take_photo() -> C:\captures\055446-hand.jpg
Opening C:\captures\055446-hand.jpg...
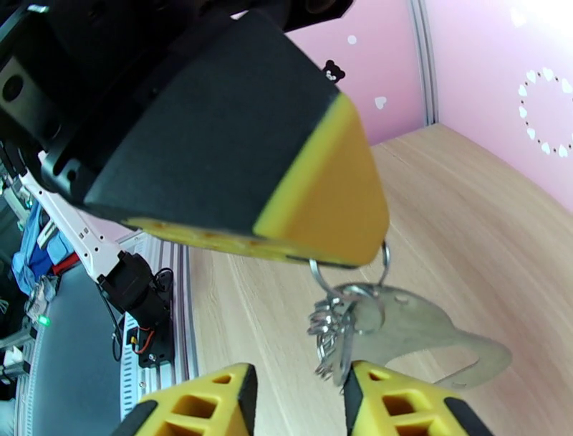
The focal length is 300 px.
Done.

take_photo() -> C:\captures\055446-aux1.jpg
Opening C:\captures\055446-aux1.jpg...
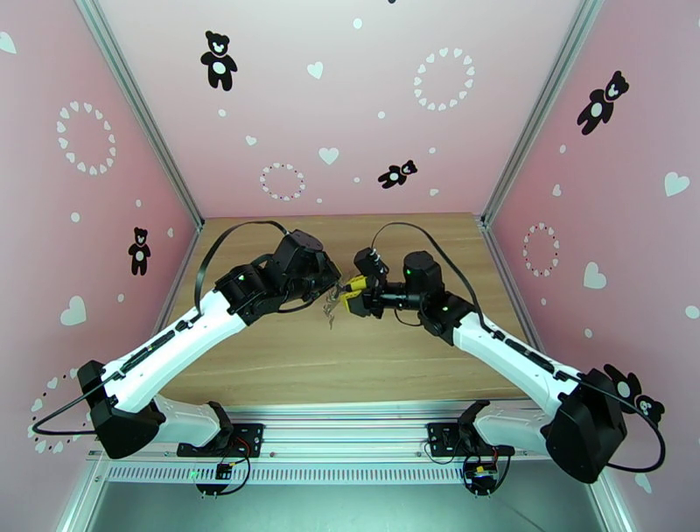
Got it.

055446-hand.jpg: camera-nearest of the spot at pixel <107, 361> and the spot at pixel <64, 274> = spot at pixel <107, 361>
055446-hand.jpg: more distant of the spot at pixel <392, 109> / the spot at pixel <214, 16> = spot at pixel <392, 109>
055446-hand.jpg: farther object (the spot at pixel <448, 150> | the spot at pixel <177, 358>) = spot at pixel <448, 150>
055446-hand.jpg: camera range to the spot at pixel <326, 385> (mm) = 325
